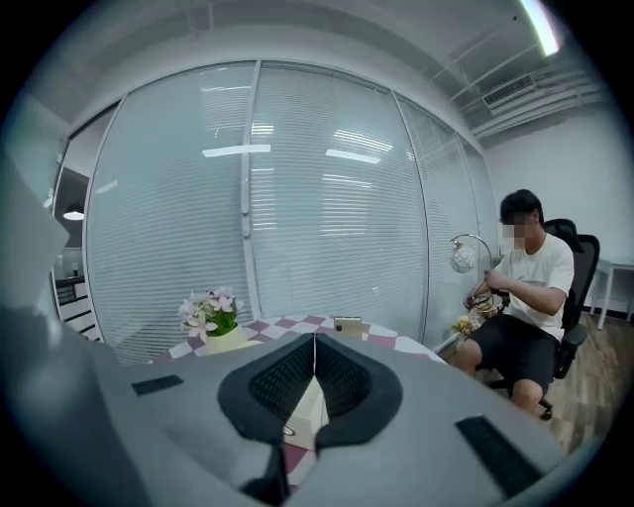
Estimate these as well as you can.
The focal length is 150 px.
Which sits further from the lens, the spot at (302, 341) or the spot at (180, 231)? Answer in a sentence.
In terms of distance to the camera, between the spot at (180, 231) and the spot at (302, 341) the larger belongs to the spot at (180, 231).

How far off is the spot at (223, 182) from whoever took this picture? A rough figure will do. Answer in a sentence.
The estimated depth of the spot at (223, 182) from the camera is 55 cm.

Check: the spot at (282, 202) nearer than 30 cm to camera? Yes or no?
no

How far is the spot at (358, 122) from where the picture was taken? A rough figure will do. Answer in a sentence.
The camera's distance to the spot at (358, 122) comes out to 72 cm.

Find the distance between the spot at (305, 173) and the camera. A rough figure will do. Answer in a sentence.
The estimated depth of the spot at (305, 173) from the camera is 65 cm.

